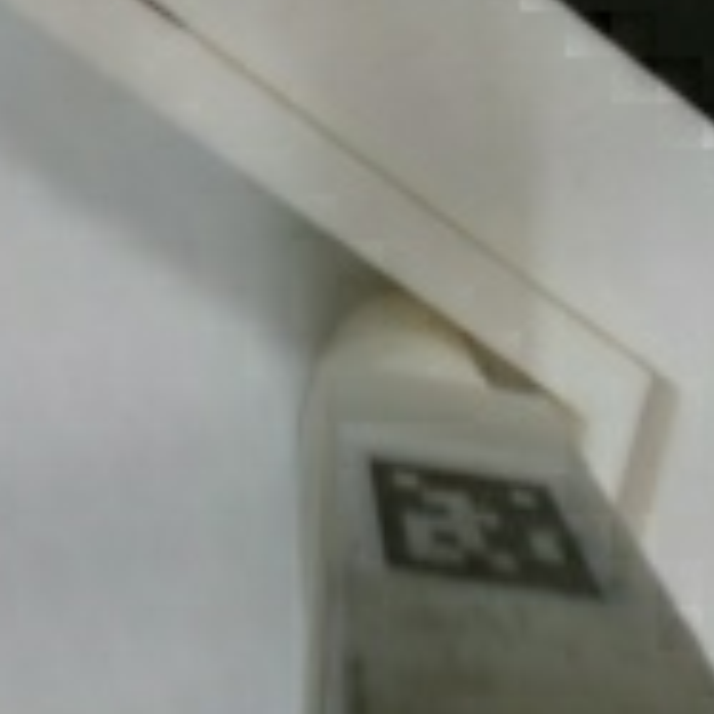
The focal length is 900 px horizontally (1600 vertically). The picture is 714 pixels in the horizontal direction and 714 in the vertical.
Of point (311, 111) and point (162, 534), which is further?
point (162, 534)

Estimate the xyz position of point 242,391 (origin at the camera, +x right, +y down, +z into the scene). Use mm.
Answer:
(-19, 3, 148)

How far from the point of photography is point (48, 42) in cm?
13.9

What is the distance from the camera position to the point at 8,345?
0.144 metres

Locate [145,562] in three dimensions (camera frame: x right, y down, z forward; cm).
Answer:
(-3.5, 1.9, 15.0)

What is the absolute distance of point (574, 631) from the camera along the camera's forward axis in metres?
0.073

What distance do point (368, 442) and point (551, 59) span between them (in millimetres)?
40

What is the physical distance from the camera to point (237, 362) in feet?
0.484

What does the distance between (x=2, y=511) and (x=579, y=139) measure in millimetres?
95

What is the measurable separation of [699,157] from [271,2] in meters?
0.059

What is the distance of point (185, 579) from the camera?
0.151m

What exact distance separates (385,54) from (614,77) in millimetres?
31

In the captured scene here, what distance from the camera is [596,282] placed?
0.123 metres

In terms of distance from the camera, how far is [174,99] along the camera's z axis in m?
0.115

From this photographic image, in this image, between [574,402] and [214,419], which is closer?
[574,402]

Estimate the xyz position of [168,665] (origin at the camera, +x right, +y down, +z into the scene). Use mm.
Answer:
(-32, 29, 152)

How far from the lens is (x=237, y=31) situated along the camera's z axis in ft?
0.377

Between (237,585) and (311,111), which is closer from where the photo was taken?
(311,111)

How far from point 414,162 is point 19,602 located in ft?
0.258

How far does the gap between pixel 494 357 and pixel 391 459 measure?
1.31 inches

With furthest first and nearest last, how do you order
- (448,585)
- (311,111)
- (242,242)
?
1. (242,242)
2. (311,111)
3. (448,585)

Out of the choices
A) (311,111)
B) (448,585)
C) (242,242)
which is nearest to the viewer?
(448,585)

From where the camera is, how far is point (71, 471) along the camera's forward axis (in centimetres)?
14.7
